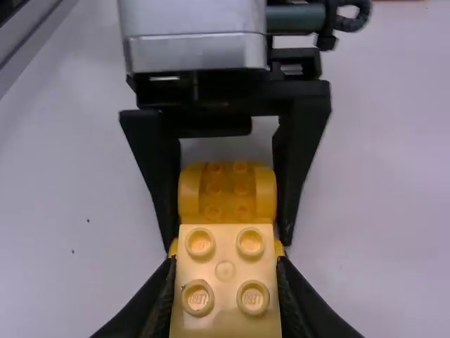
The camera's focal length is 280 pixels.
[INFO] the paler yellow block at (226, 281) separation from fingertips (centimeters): 1.1
